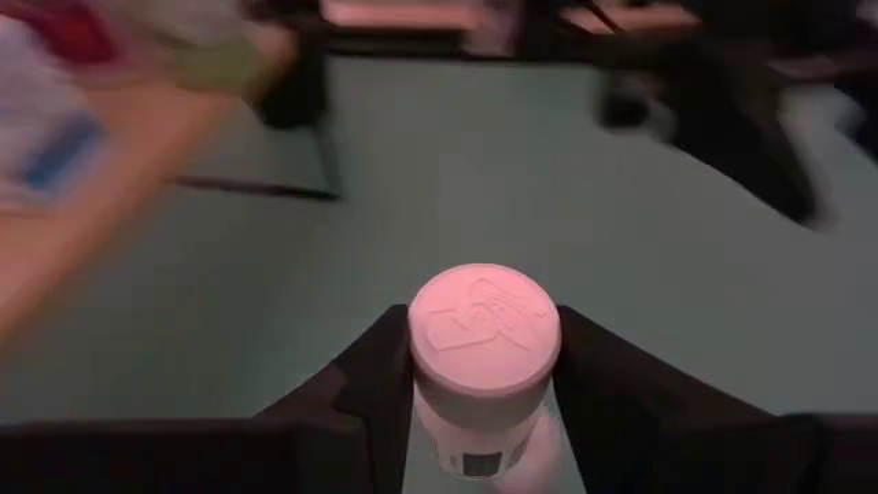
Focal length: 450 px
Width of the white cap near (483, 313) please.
29 mm.
